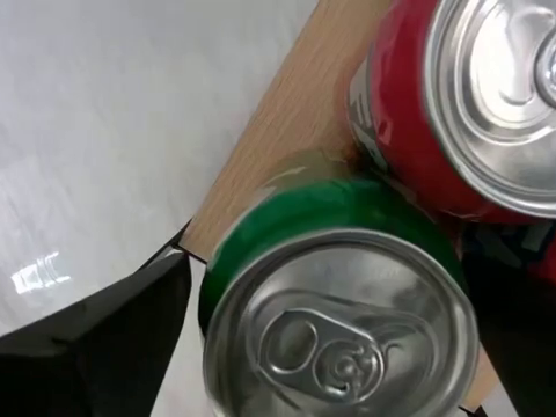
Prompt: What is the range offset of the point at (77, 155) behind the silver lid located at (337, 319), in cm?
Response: 16.5

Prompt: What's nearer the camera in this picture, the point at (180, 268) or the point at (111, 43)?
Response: point at (180, 268)

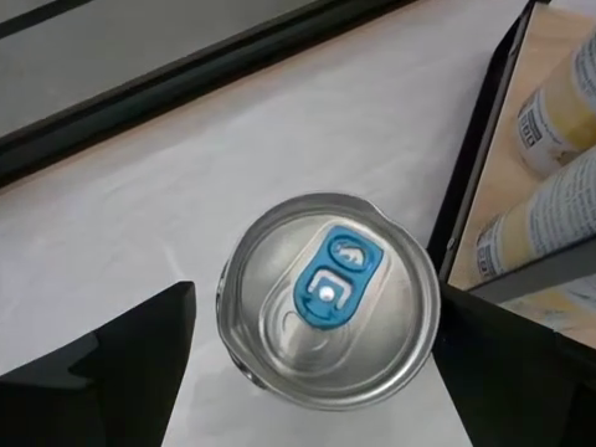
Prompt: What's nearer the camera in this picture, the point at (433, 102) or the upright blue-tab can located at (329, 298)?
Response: upright blue-tab can located at (329, 298)

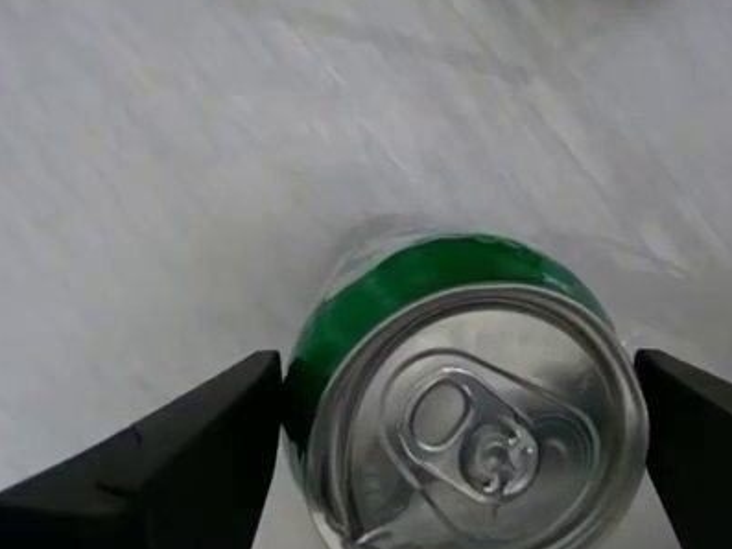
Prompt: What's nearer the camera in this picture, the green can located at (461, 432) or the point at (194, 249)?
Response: green can located at (461, 432)

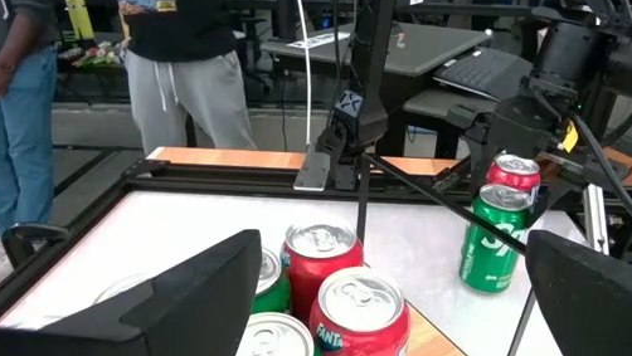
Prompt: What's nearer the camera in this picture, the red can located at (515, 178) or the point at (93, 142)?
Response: red can located at (515, 178)

